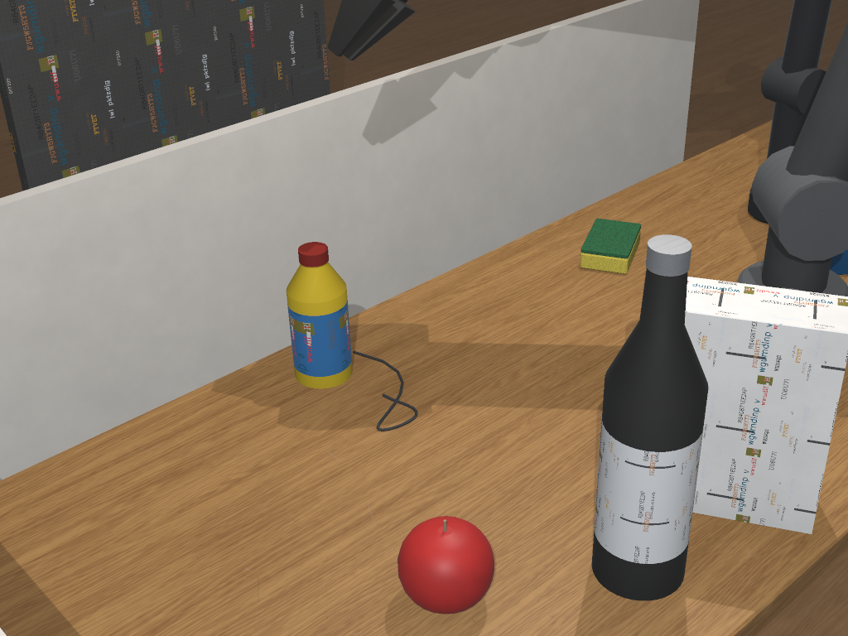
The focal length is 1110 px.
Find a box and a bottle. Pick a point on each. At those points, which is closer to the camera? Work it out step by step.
Box: pixel (766, 397), depth ≈ 89.5 cm
Bottle: pixel (319, 320), depth ≈ 111.5 cm
Compare the depths: 89.5 < 111.5
Answer: box
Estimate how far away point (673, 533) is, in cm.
85.6
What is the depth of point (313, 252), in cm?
109.9
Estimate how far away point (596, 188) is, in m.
2.002
